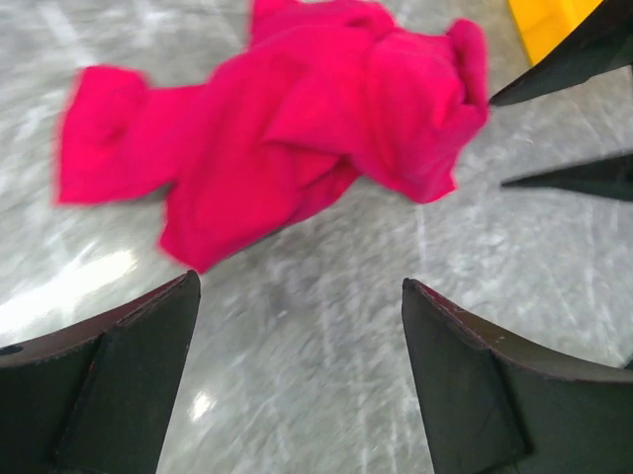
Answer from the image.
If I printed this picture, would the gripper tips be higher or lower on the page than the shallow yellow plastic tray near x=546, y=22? Lower
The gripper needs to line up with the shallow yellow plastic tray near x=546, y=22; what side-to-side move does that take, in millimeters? 239 to the right
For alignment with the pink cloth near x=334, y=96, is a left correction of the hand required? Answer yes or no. No
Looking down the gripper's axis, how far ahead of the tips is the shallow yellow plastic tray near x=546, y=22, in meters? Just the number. 0.344
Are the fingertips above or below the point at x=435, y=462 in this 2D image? Above
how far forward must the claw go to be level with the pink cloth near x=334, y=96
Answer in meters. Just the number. 0.152
